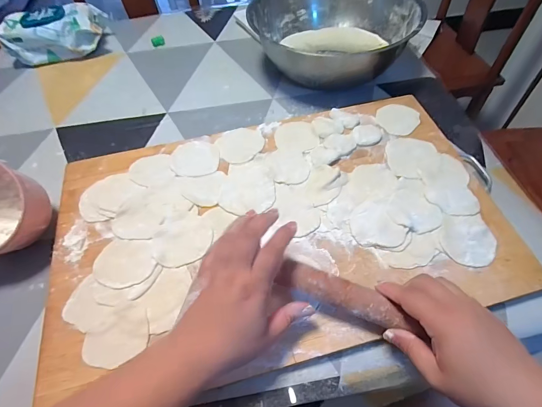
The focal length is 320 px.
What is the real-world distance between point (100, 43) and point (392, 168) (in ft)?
2.221

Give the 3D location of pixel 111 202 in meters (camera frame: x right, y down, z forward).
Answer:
(-0.210, 0.000, 0.437)

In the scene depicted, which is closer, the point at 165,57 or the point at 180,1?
the point at 165,57

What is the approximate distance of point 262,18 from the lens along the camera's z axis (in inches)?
24.29

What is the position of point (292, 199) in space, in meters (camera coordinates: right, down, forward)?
(0.030, -0.004, 0.420)

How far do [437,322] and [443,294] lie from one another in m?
0.031

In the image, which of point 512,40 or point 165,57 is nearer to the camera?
point 165,57

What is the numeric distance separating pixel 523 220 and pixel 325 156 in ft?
0.911

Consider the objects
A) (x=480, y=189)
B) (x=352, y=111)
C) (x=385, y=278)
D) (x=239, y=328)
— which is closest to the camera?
(x=239, y=328)

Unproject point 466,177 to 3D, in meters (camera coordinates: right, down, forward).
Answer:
(0.269, -0.035, 0.423)

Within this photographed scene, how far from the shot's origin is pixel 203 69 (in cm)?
64.0

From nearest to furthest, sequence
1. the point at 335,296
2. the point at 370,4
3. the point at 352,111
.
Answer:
the point at 335,296
the point at 352,111
the point at 370,4

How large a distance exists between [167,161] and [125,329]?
23.7 centimetres

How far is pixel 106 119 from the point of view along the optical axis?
57.3 centimetres

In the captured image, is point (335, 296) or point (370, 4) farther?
point (370, 4)

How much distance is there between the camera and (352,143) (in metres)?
0.470

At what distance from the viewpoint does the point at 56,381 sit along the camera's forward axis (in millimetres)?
323

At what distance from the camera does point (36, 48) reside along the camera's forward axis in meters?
0.670

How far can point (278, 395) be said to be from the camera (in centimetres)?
31.0

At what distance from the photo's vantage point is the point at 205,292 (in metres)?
0.279

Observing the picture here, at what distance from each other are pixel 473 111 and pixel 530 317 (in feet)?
3.754

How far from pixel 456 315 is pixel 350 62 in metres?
0.416

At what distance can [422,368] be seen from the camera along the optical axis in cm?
26.1
